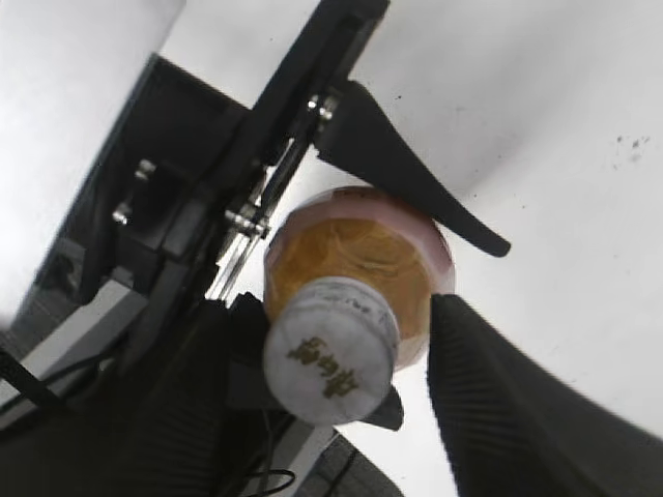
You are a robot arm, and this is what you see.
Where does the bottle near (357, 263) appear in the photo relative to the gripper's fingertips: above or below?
above
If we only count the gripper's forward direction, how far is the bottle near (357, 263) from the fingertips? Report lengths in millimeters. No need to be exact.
25
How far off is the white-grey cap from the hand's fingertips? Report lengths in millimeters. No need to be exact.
17
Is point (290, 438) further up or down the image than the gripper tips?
down
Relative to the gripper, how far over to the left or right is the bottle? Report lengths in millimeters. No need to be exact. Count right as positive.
+9
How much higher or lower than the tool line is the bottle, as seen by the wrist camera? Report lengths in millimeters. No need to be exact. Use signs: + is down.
-6
